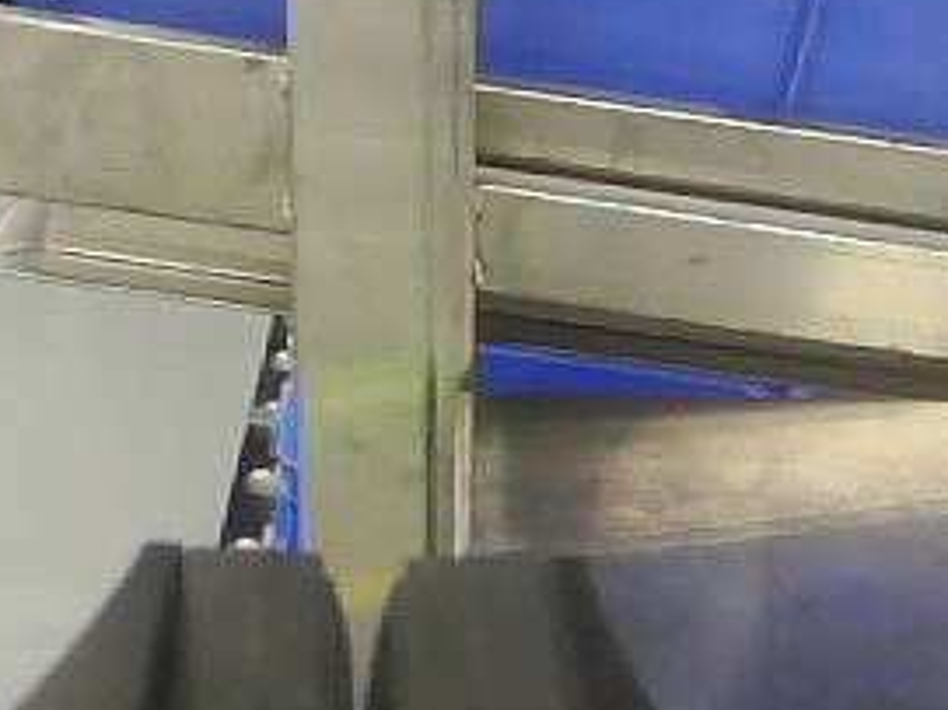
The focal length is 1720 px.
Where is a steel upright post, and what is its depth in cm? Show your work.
Location: (379, 29)
Endpoints: (292, 76), (473, 76)
Size in the image = 473 − 292 = 181 px
True size ≈ 6.3 cm
Depth = focal length × true size / size in the image = 1720 × 6.3 / 181 = 59.9 cm
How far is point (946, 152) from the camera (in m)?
0.644
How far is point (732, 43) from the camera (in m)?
0.676
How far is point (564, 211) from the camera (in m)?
0.618
